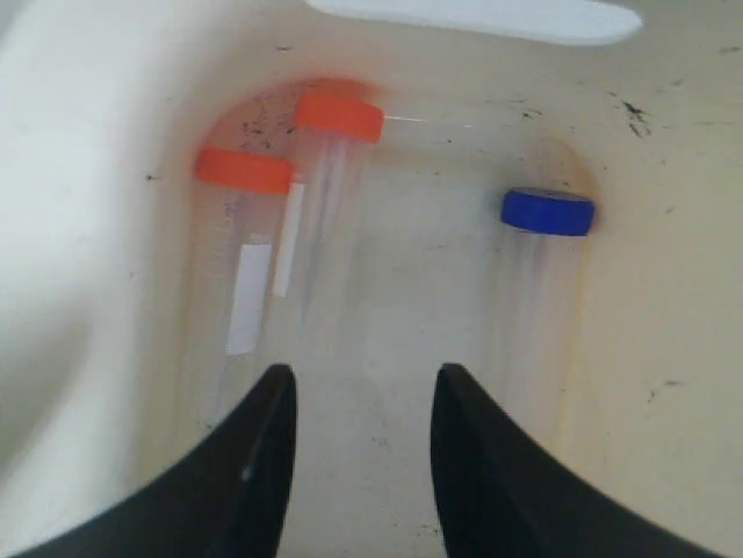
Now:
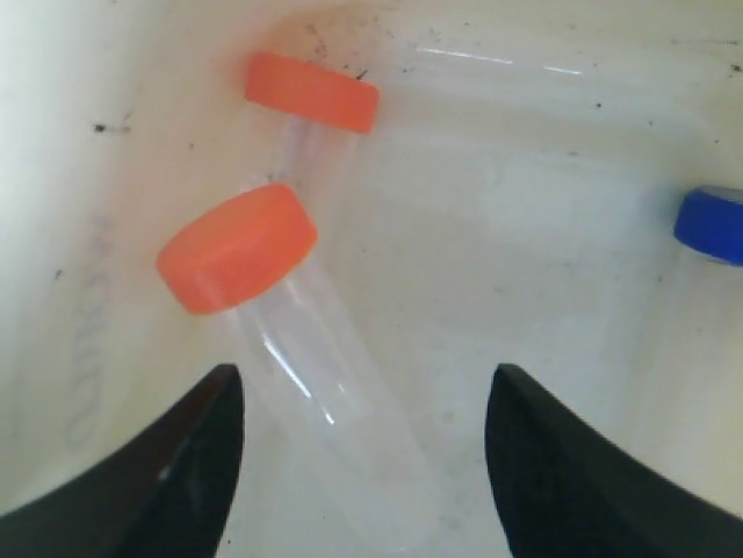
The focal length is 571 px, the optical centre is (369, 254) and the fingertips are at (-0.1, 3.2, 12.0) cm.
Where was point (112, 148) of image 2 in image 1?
[152, 190]
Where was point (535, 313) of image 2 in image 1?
[422, 283]
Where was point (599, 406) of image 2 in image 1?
[463, 341]
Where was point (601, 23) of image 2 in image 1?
[444, 91]
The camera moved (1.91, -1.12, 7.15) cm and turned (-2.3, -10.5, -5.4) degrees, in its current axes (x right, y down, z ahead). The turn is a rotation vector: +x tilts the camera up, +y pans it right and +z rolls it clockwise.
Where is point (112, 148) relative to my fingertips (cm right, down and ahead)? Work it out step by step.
Same point in image 1: (152, 190)
Lens distortion: small
With the camera's turn undone = (152, 190) rotated by (2.3, 10.5, 5.4) degrees = (272, 156)
Parallax in x = 272 − 112 = 160 px
Pixels from centre = 272 − 369 = -97 px
Depth = (focal length × move right − pixels from centre × move ahead) ÷ parallax = (571 × 1.91 − (-97) × 7.15) ÷ 160 = (1090.61 − (-693.55)) ÷ 160 = 1784.16 ÷ 160 = 11.2 cm
Right of the camera = (x − centre x) × depth ÷ focal length = (112 − 369) × 11.2 ÷ 571 = -5.0 cm
Down from the camera = (y − centre y) × depth ÷ focal length = (148 − 254) × 11.2 ÷ 571 = -2.1 cm
Offset = (right, down, depth) − fingertips = (-5.0, -2.1, 11.2) − (-0.1, 3.2, 12.0) = (-4.9, -5.3, -0.8) cm
Would closing now pinch that exact spot? no
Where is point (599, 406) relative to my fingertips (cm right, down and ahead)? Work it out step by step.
Same point in image 1: (463, 341)
Lens distortion: small
With the camera's turn undone = (463, 341) rotated by (2.3, 10.5, 5.4) degrees = (566, 335)
Parallax in y = 335 − 406 = -71 px
Pixels from centre = 335 − 254 = 81 px
Depth = (focal length × move down − pixels from centre × move ahead) ÷ parallax = (571 × (-1.12) − 81 × 7.15) ÷ (-71) = (-639.52 − 579.15) ÷ (-71) = -1218.67 ÷ (-71) = 17.2 cm
Right of the camera = (x − centre x) × depth ÷ focal length = (599 − 369) × 17.2 ÷ 571 = 6.9 cm
Down from the camera = (y − centre y) × depth ÷ focal length = (406 − 254) × 17.2 ÷ 571 = 4.6 cm
Offset = (right, down, depth) − fingertips = (6.9, 4.6, 17.2) − (-0.1, 3.2, 12.0) = (7.0, 1.4, 5.2) cm
Would closing now pinch that exact spot? no
